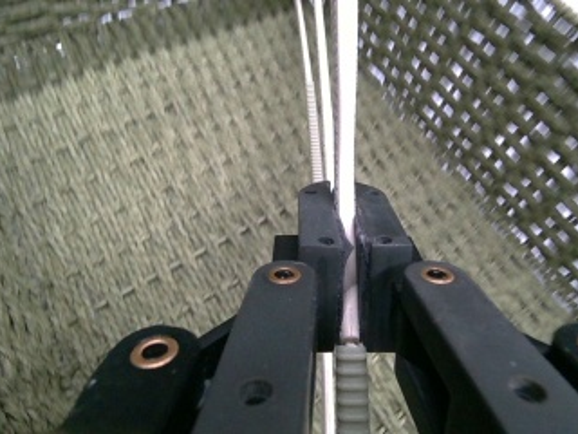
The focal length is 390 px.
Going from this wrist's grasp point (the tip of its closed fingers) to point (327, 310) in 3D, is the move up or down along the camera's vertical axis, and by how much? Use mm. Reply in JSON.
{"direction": "down", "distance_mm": 25}

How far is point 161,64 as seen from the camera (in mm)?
271

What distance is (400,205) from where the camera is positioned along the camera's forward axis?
24.1cm

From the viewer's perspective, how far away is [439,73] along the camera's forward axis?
233mm

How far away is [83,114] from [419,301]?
245 millimetres

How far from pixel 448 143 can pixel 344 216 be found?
18.5 cm

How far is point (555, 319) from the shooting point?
0.217 meters

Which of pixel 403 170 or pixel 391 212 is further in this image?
pixel 403 170

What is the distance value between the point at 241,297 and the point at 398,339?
136mm

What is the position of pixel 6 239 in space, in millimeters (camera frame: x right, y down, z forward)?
(-141, 11, 204)

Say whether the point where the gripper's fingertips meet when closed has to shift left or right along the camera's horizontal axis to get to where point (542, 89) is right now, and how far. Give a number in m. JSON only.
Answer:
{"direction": "right", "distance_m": 0.113}

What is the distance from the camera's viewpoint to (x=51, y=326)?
7.66 inches

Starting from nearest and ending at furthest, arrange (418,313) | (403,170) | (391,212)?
(418,313) < (391,212) < (403,170)

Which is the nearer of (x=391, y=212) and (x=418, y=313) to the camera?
(x=418, y=313)

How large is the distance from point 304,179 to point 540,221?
0.462 ft

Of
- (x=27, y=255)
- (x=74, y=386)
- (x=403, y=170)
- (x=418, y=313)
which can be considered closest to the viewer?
(x=418, y=313)

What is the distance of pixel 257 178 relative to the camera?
9.46 inches

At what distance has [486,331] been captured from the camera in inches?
2.33

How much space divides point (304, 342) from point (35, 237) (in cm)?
20.5

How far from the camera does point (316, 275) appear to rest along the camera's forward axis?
0.077 meters

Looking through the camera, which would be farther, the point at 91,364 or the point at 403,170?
the point at 403,170

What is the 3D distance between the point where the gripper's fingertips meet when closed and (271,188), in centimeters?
13.3

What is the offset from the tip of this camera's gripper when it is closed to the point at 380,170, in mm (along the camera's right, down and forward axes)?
(48, -25, 144)

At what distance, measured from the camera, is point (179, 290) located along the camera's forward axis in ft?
0.680

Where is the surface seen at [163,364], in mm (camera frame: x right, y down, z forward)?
(-18, 22, 59)

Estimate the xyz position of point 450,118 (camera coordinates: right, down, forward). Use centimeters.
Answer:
(10.2, -6.2, 24.0)

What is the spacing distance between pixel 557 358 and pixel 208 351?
5.7 centimetres
